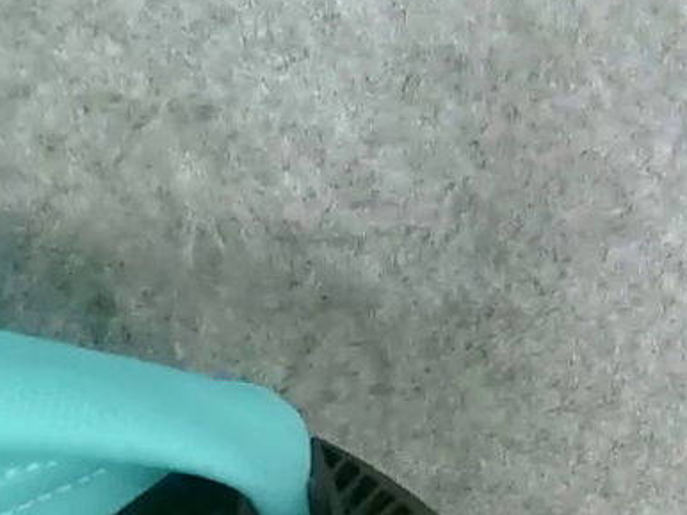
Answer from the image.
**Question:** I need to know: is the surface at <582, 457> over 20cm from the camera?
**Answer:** Yes.

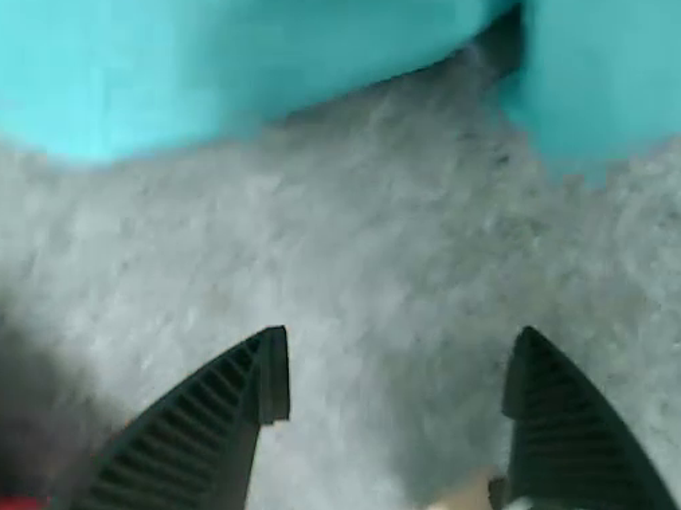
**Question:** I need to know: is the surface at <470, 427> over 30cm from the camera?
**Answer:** No.

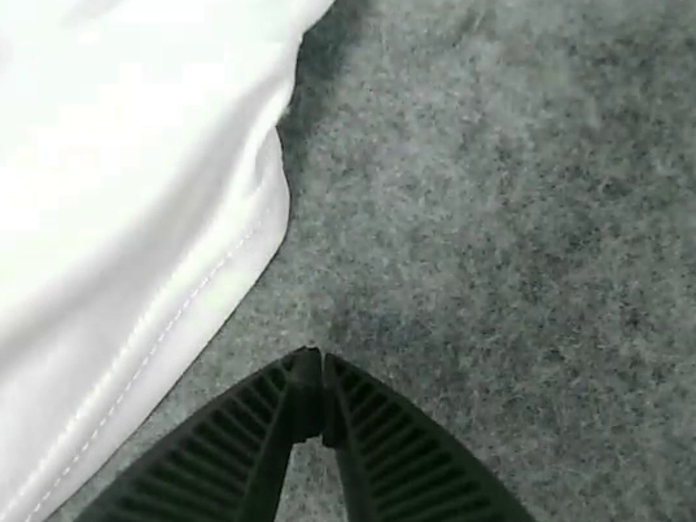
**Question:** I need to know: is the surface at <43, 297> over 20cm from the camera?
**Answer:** No.

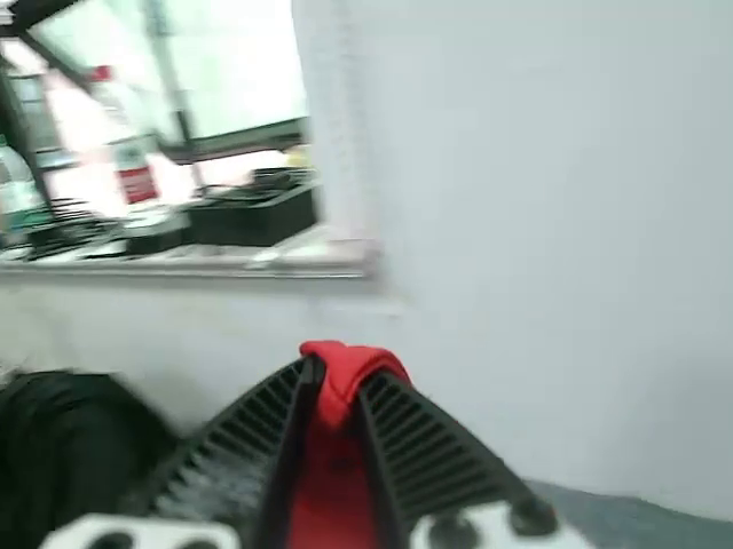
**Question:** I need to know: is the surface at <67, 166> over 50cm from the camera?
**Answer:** Yes.

